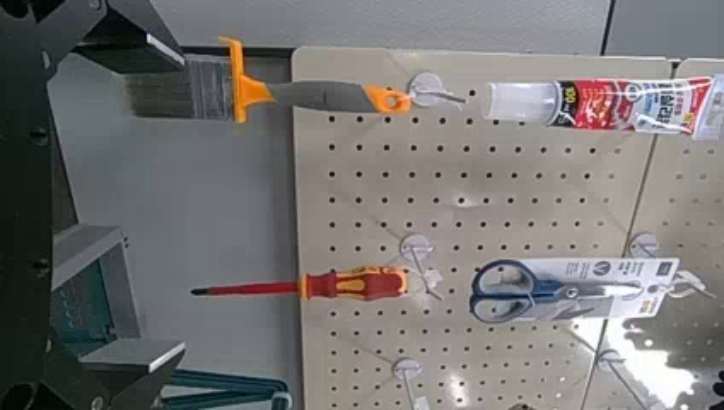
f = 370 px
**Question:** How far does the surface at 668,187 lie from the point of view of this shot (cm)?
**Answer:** approx. 42.8 cm

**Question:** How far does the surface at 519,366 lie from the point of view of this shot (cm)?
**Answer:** approx. 50.0 cm

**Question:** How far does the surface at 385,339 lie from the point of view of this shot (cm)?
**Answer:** approx. 47.0 cm

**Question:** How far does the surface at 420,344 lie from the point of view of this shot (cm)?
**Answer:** approx. 47.6 cm

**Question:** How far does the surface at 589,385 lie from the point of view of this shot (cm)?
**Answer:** approx. 52.0 cm

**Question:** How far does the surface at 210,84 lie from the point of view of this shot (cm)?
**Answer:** approx. 25.9 cm

